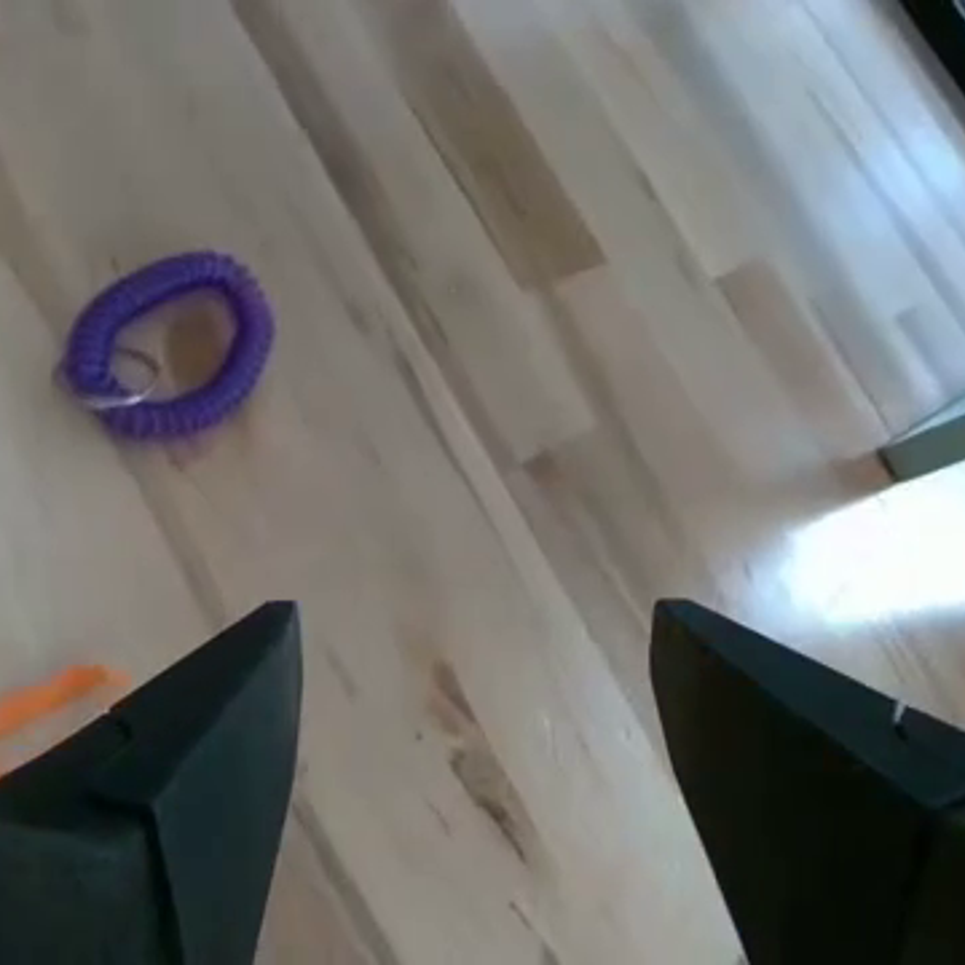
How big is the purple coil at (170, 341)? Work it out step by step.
Real size ≈ 4.3 cm
Edges: (113, 284), (238, 409)
Size in the image = √((238 − 113)² + (409 − 284)²) = 177 px
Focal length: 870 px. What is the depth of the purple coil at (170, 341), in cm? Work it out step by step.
Distance = focal length × real size ÷ size in the image = 870 × 4.3 ÷ 177 = 21.1 cm
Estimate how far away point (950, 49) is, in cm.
47.0
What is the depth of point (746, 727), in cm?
8.2
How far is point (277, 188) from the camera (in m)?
0.252
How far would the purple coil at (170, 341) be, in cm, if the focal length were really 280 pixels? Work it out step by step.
Distance = focal length × real size ÷ size in the image = 280 × 4.3 ÷ 177 = 6.8 cm
